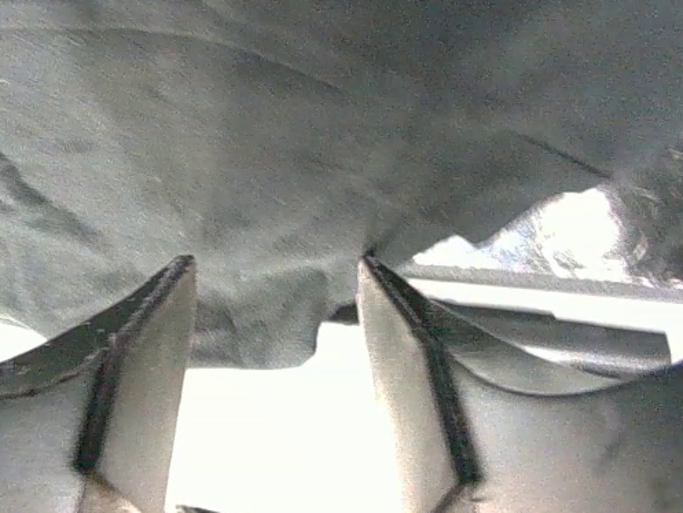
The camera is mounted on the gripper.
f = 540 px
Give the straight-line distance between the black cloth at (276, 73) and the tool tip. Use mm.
~61 millimetres.
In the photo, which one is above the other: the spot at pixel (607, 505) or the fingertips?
The fingertips.
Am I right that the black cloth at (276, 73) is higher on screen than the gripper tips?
Yes.
